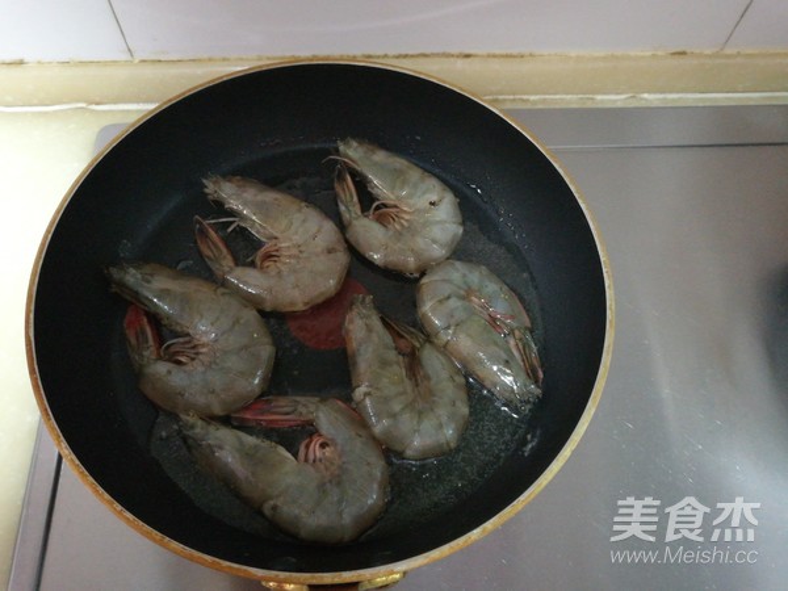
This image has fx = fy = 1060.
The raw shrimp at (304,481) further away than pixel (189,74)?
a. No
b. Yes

a

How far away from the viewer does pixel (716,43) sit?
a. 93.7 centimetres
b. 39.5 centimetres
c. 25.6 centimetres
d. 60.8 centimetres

d

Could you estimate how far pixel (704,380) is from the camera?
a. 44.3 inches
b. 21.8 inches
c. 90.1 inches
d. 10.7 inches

b

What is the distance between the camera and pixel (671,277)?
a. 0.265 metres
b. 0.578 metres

b

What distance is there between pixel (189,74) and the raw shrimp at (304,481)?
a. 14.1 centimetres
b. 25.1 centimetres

b

